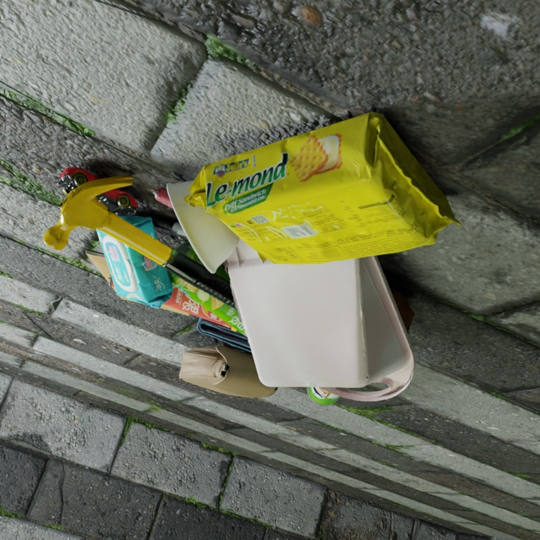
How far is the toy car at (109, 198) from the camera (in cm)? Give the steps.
Edges: (59, 175), (138, 206)
Real size across the line of sight: about 11.0 cm
Apparent size = sqrt((138 - 59)^2 + (206 - 175)^2) = 85 px
Focal length: about 690 px
Distance from the camera = focal length * real size / apparent size = 690 * 11.0 / 85 = 89.3 cm
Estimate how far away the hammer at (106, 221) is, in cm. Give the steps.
Edges: (43, 234), (233, 297)
Real size across the line of sight: about 26.2 cm
Apparent size = sqrt((233 - 43)^2 + (297 - 234)^2) = 200 px
Distance from the camera = focal length * real size / apparent size = 690 * 26.2 / 200 = 90.4 cm
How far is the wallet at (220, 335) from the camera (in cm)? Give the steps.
Edges: (196, 324), (249, 346)
Real size across the line of sight: about 9.7 cm
Apparent size = sqrt((249 - 196)^2 + (346 - 324)^2) = 57 px
Distance from the camera = focal length * real size / apparent size = 690 * 9.7 / 57 = 117.4 cm
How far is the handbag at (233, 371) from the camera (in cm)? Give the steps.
Edges: (181, 361), (276, 389)
Real size across the line of sight: about 20.7 cm
Apparent size = sqrt((276 - 181)^2 + (389 - 361)^2) = 99 px
Distance from the camera = focal length * real size / apparent size = 690 * 20.7 / 99 = 144.3 cm
